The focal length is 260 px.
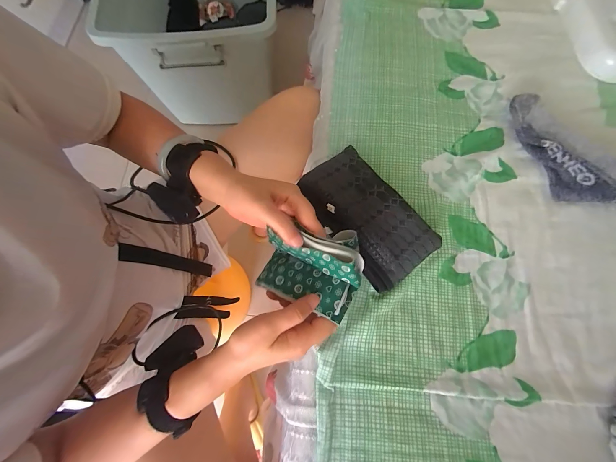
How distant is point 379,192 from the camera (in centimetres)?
34.7

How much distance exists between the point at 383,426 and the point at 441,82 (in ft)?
1.665

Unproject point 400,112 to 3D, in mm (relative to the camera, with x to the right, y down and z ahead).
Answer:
(146, -186, 417)

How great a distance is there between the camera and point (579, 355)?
33.7 centimetres

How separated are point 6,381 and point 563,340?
1.901ft

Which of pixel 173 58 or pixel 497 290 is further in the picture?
pixel 173 58

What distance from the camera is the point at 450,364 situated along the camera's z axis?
33.1cm

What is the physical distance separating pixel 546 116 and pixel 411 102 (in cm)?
18.9

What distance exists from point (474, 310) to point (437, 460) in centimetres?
17.8

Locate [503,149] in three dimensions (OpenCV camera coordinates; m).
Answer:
(0.296, -0.123, 0.401)

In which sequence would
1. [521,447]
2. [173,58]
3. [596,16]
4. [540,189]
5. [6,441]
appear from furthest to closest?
[173,58]
[596,16]
[540,189]
[521,447]
[6,441]

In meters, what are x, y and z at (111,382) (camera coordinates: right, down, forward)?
(-0.277, 0.213, 0.373)

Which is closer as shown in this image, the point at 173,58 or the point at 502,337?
the point at 502,337

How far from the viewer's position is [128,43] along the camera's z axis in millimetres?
590

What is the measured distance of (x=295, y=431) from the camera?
0.317 m

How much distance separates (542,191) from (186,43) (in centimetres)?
74.3

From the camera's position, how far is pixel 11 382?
206 mm

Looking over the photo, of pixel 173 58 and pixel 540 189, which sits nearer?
pixel 540 189

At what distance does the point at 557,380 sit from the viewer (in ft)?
1.073

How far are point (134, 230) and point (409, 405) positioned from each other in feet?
1.382

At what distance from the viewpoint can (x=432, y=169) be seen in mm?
396

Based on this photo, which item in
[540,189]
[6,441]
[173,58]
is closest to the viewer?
[6,441]

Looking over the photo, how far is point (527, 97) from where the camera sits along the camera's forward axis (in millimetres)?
382
